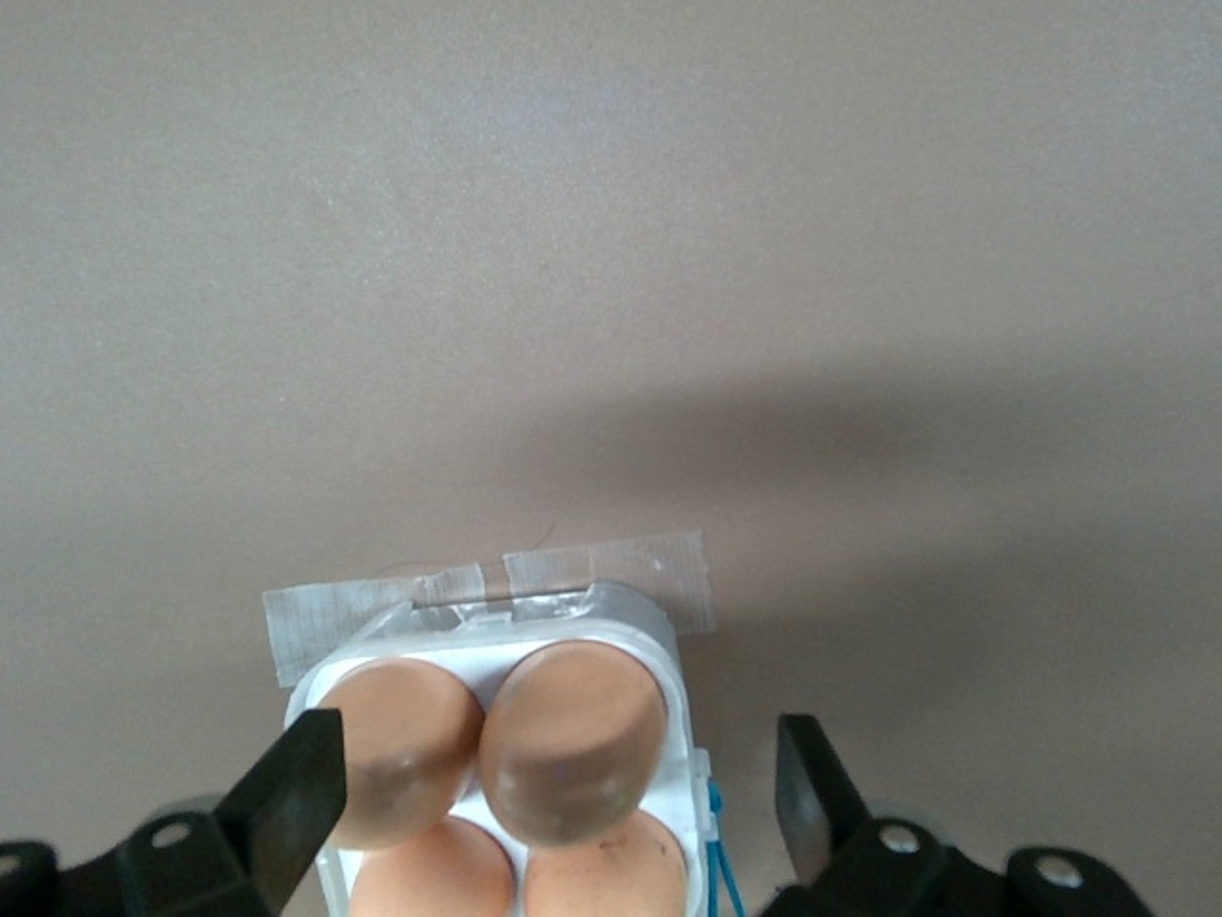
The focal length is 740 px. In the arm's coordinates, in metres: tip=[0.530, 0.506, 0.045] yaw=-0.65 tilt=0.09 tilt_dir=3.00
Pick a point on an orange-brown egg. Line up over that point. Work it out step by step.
Orange-brown egg: pixel (447, 870)
Spot straight below the gripper: (567, 730)
Error right in the image ~ -0.030 m
Error up in the image ~ -0.039 m
Image right, in the arm's axes = (cos(yaw), sin(yaw)) = (cos(-0.65), sin(-0.65)) = (0.796, -0.605)
Image up, in the arm's axes = (-sin(yaw), cos(yaw)) = (0.605, 0.796)
Move = error right * image right + error up * image up = -0.030 * (0.796, -0.605) + (-0.039) * (0.605, 0.796) = (-0.047, -0.013) m
New position = tip + move = (0.530, 0.506) + (-0.047, -0.013) = (0.483, 0.493) m
Distance to move = sqrt((-0.047)**2 + (-0.013)**2) = 0.049 m
Lined up before the move (within 0.02 m)? 0.049 >= 0.02, so no
